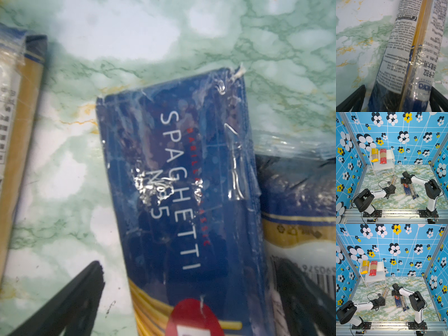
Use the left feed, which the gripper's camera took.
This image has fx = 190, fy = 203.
Quick one: gripper-relative move to the dark blue Barilla box at [181, 189], all three components?
left 0.1in, up 1.5in and forward 0.4in
